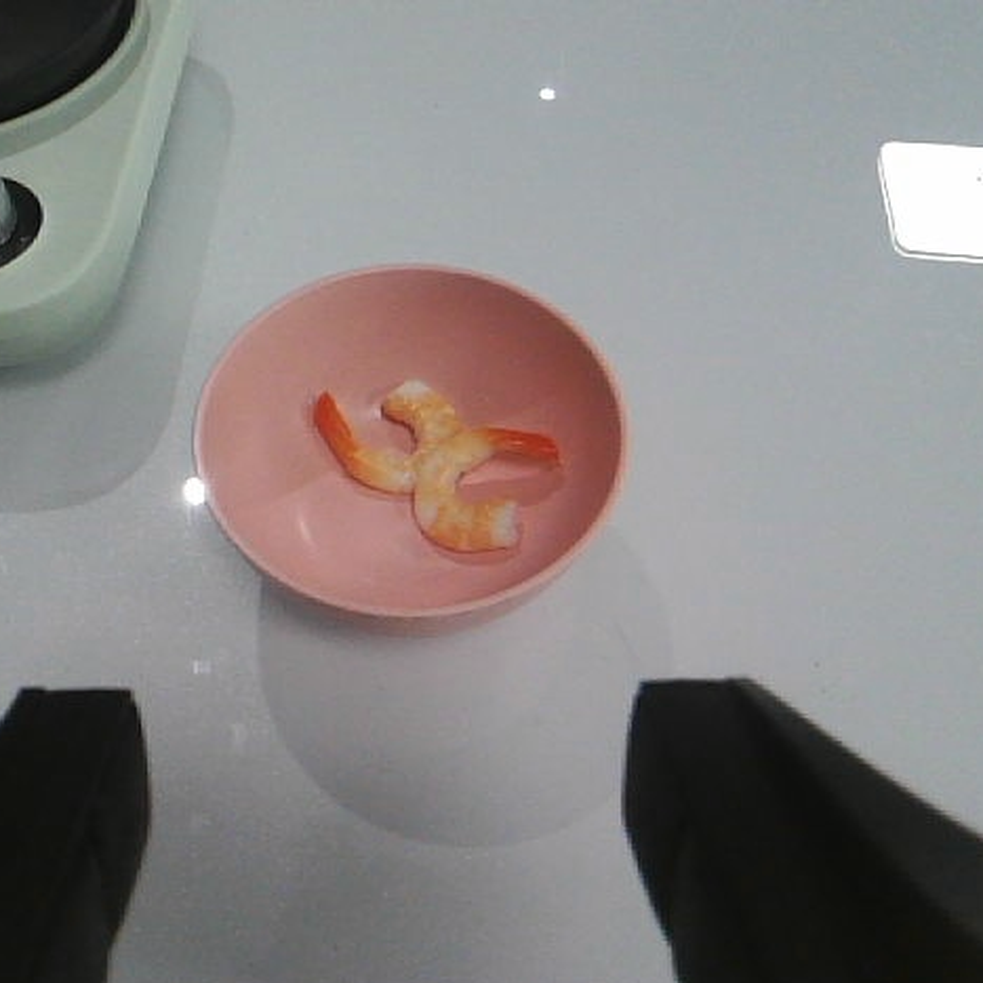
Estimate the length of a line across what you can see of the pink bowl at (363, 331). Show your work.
Physical size ≈ 13.1 cm
Opposite edges: (194, 442), (624, 442)
Size in pixels = 624 - 194 = 430 px
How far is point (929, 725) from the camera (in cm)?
32.4
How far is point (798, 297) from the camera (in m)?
0.42
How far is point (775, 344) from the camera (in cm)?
40.9
